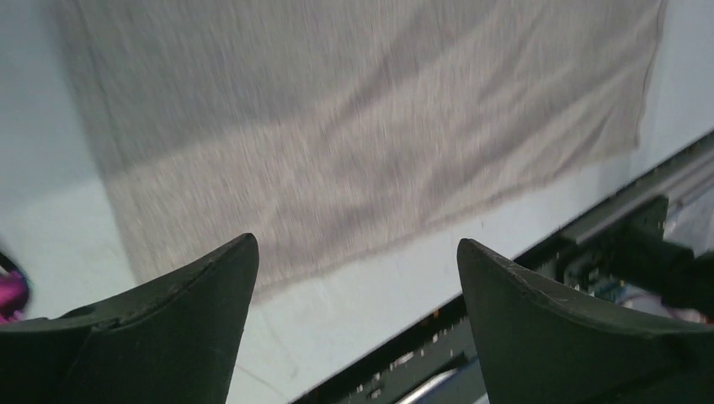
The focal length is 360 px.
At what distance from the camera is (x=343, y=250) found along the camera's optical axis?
0.26 metres

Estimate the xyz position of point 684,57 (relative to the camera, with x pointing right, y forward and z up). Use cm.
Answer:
(35.7, 39.3, 16.0)

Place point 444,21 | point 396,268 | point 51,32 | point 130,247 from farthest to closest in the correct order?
point 396,268 → point 444,21 → point 130,247 → point 51,32

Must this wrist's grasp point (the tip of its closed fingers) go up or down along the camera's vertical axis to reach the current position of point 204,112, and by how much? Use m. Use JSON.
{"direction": "up", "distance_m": 0.066}

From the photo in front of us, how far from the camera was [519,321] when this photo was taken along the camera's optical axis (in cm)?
9.2

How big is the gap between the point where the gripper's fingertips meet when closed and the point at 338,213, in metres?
0.10

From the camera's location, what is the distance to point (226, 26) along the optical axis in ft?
0.60

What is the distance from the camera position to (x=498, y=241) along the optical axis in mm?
336

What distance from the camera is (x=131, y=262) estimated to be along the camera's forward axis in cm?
19.4

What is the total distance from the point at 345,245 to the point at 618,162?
335 millimetres

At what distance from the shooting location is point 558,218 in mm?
371

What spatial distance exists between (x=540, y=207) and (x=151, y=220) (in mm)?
328

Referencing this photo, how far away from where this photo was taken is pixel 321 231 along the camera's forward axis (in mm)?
243

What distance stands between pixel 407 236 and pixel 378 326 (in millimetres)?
79

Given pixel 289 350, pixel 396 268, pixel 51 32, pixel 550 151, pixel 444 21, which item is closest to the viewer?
pixel 51 32

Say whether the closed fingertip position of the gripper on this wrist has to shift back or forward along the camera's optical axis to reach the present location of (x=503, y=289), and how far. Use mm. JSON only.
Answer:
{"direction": "back", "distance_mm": 48}

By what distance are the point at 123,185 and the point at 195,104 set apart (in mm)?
55

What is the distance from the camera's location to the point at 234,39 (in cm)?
18.6

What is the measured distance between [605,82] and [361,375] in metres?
0.35

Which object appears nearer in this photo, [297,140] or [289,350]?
[297,140]

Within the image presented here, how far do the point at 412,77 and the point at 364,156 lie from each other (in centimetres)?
6.2

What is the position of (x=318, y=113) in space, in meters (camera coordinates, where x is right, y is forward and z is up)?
(-0.024, 0.218, 0.055)

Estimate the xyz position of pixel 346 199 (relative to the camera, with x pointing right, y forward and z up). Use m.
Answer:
(-0.008, 0.246, 0.002)

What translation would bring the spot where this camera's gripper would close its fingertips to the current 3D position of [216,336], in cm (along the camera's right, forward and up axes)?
(-4.2, -4.0, -2.3)

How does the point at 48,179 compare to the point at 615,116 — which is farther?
the point at 615,116

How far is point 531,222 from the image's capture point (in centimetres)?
35.1

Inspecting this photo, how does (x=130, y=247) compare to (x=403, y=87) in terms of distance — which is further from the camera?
(x=403, y=87)
